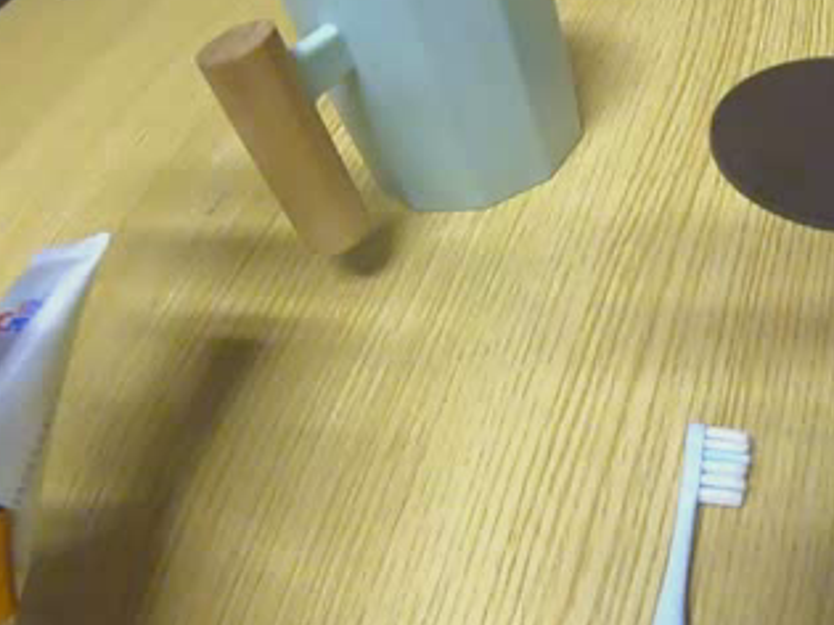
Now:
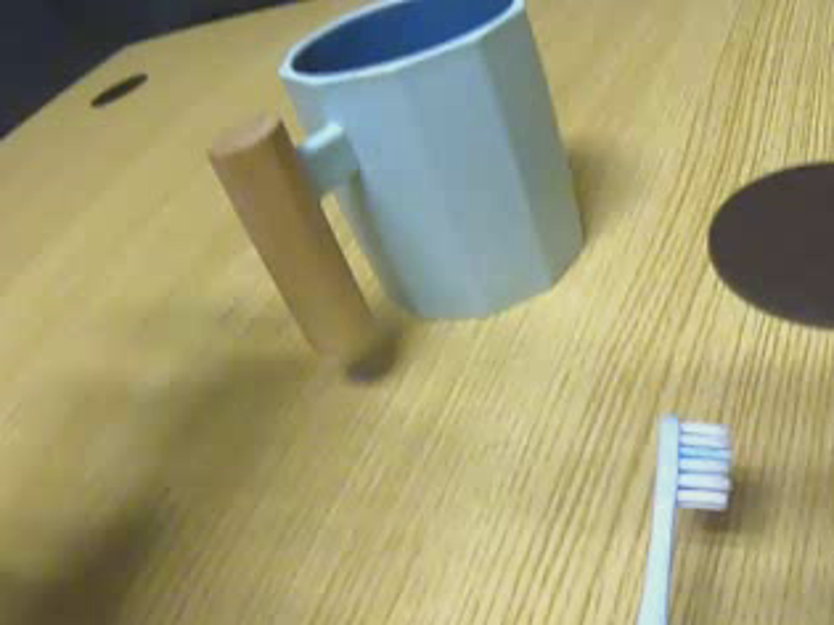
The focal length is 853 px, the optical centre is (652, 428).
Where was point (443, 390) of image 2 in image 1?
[441, 285]
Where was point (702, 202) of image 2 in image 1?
[702, 94]
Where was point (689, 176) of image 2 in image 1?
[688, 65]
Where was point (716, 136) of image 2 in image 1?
[715, 25]
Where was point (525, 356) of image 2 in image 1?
[524, 253]
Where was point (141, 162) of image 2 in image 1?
[116, 51]
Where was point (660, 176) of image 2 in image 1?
[658, 63]
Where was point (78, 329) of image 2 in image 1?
[58, 232]
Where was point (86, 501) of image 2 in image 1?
[78, 412]
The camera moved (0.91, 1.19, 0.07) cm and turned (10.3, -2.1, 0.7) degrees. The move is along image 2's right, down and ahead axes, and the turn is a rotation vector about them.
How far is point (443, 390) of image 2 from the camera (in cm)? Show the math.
Match in image 1: (441, 285)
Lens distortion: too large to triangulate
Depth by eye ≈ 25.7 cm
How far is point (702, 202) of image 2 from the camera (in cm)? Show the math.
Match in image 1: (702, 94)
Lens distortion: too large to triangulate
Depth by eye ≈ 30.3 cm
